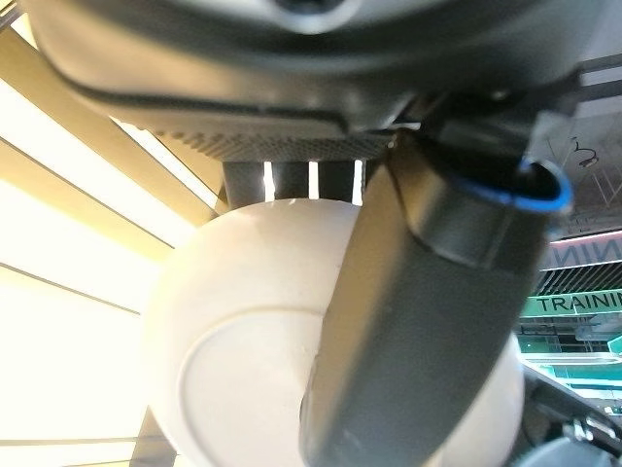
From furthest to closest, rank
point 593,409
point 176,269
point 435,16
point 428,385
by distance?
point 593,409, point 176,269, point 428,385, point 435,16

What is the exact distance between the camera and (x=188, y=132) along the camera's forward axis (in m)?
0.066

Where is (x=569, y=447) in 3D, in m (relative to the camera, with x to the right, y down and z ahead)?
(0.134, 0.109, 0.163)

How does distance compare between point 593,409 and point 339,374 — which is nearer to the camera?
point 339,374

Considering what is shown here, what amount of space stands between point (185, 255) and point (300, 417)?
69mm

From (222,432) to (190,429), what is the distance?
12 millimetres

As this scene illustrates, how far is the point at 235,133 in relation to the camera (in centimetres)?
6.7

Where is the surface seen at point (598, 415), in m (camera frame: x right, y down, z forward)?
(0.150, 0.092, 0.163)

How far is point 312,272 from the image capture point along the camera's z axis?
0.312ft

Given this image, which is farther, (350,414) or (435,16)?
(350,414)

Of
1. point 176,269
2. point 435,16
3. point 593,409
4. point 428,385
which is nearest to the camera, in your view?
point 435,16

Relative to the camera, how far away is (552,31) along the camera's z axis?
0.046 metres

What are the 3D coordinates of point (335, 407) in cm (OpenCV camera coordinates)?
(0.3, 4.0, 7.5)

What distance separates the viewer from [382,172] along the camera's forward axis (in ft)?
0.198

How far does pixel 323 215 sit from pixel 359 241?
0.036 meters

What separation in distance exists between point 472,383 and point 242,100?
0.074 metres

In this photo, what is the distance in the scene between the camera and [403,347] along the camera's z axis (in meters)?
0.062

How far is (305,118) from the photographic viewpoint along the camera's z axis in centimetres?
6.1

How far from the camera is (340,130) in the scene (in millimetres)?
64

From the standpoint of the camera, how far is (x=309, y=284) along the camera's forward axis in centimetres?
9.5

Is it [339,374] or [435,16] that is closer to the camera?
[435,16]

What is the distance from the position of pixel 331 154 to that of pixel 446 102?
0.116ft

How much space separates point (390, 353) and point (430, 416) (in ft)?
0.067
